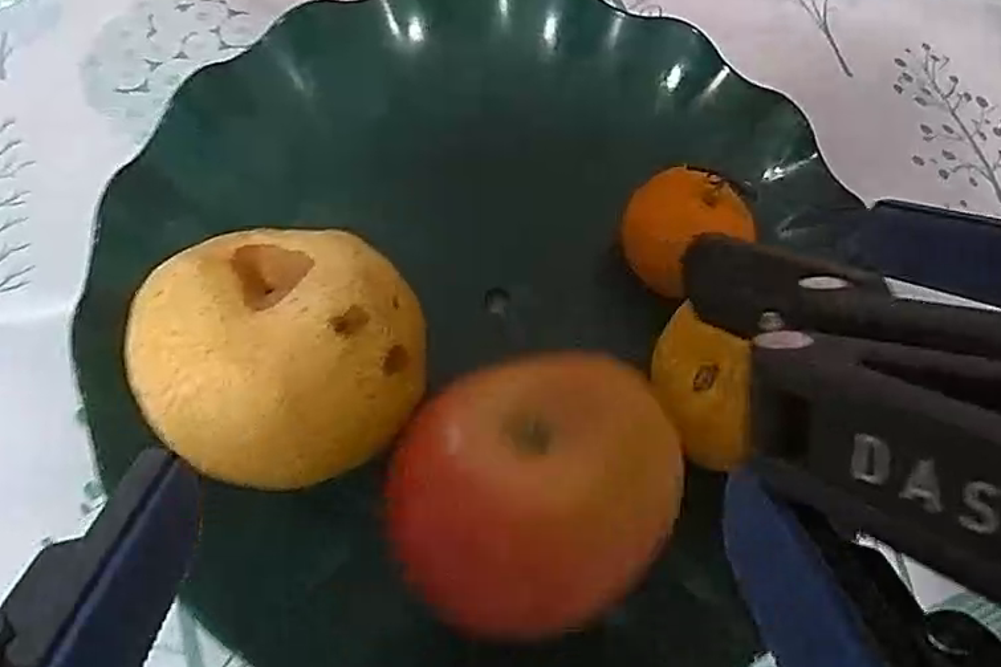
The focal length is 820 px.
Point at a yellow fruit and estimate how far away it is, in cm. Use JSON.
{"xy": [275, 354], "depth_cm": 17.1}
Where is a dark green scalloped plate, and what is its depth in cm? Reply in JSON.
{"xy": [467, 126], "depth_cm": 26.9}
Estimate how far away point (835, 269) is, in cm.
12.5
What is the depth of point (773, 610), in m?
0.09
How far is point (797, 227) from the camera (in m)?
0.25
